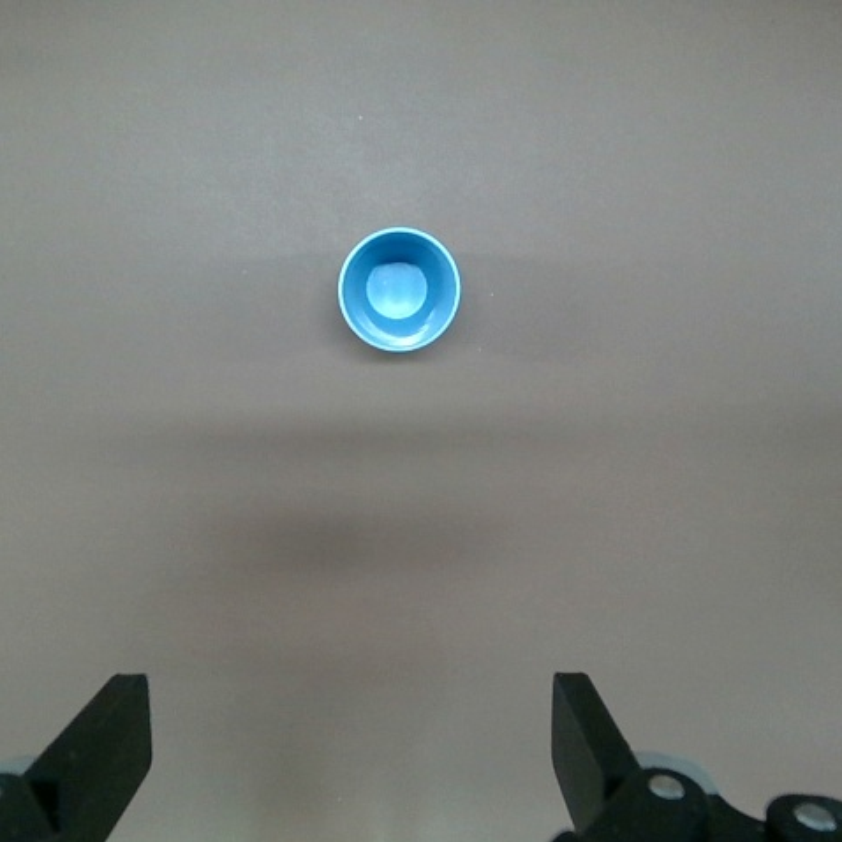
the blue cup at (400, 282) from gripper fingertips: 41 cm
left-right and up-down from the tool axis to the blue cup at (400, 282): right: 1 cm, up: 14 cm
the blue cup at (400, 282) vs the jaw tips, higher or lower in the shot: higher
